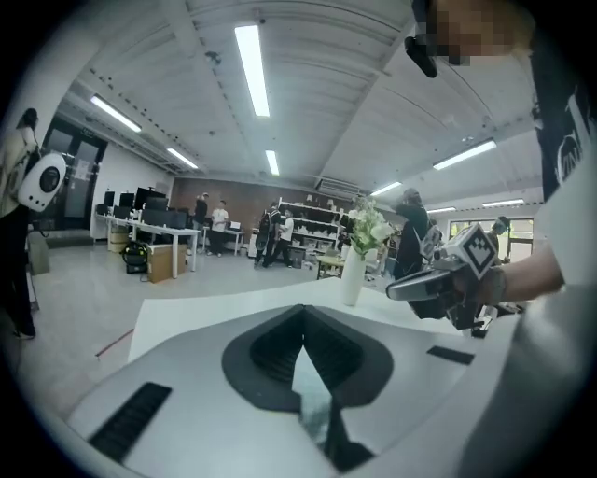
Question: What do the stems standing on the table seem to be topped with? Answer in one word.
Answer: Flowers

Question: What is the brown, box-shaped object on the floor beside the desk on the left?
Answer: A cardboard box

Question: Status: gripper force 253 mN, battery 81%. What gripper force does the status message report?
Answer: The reported gripper force is 253 mN.

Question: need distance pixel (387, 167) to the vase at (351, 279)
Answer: ~366 cm

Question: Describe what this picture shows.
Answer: A fisheye view of a large workspace with people standing around, desks with monitors, shelves at the back, and a person in the foreground holding a device with a black-and-white square marker near a white table.

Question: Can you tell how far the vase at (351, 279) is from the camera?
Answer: ~43 cm

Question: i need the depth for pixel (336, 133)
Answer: ~224 cm

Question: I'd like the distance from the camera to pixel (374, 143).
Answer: ~224 cm

